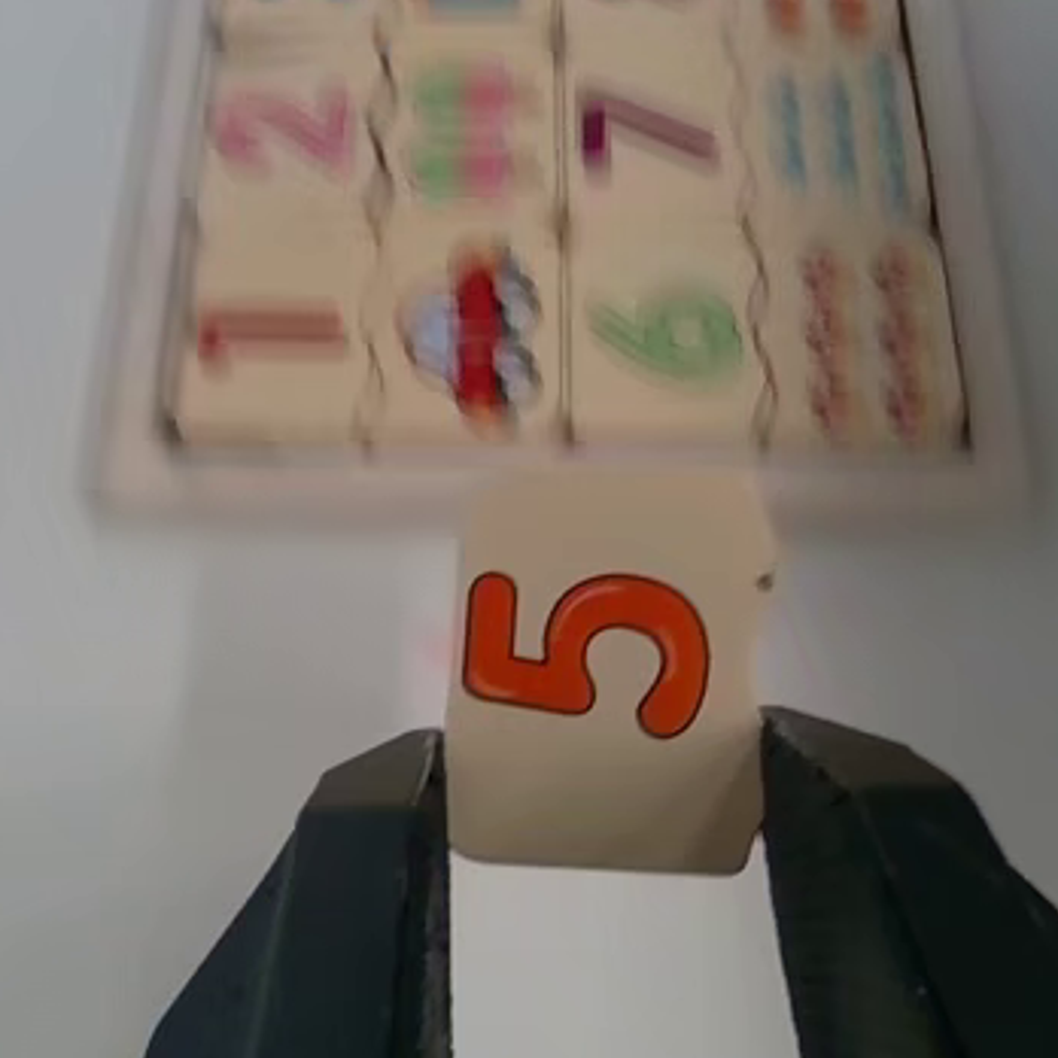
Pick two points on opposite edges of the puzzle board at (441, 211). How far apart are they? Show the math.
Physical span ≈ 12.7 cm
Edge pixels: (141, 211), (986, 211)
Span in pixels = 986 - 141 = 845 px
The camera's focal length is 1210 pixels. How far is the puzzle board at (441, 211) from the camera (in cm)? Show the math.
Depth = focal length · physical span / span in pixels = 1210 · 12.7 / 845 = 18.2 cm
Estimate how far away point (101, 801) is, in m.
0.151
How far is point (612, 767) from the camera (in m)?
0.099
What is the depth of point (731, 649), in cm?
10.0
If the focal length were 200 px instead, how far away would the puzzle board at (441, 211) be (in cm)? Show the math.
Depth = focal length · physical span / span in pixels = 200 · 12.7 / 845 = 3.0 cm
